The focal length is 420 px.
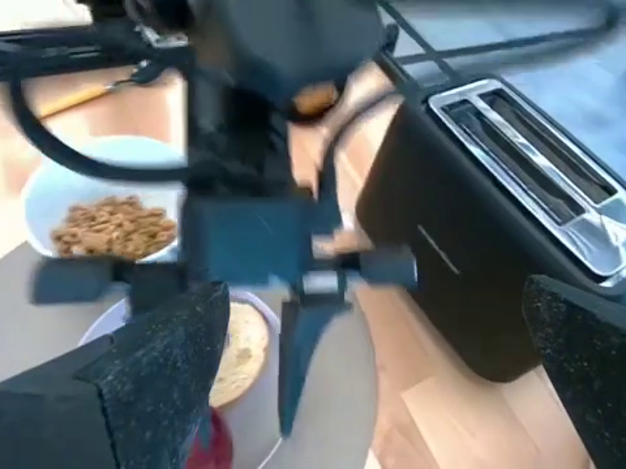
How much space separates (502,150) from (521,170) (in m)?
0.023

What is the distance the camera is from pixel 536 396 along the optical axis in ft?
1.329

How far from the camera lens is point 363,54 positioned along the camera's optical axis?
0.535ft

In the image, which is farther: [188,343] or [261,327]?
[261,327]

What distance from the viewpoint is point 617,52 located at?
2.645m

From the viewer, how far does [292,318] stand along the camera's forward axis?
226mm

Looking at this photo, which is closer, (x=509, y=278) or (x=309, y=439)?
(x=509, y=278)

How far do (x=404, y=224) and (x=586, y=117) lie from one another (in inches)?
91.76

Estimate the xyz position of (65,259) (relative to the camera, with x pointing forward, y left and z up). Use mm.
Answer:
(196, 111, -11)

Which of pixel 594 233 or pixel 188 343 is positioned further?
pixel 594 233

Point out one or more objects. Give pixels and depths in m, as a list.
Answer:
- bagel [236,352]: 0.376 m

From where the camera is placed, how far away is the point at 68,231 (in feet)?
1.309

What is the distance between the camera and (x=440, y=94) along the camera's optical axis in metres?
0.364

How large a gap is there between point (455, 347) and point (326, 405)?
134 mm

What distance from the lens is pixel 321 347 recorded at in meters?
0.405

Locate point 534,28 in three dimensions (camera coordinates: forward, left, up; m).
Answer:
(2.628, -1.410, 1.318)

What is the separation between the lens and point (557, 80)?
2.355 meters

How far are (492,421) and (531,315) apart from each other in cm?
34.2
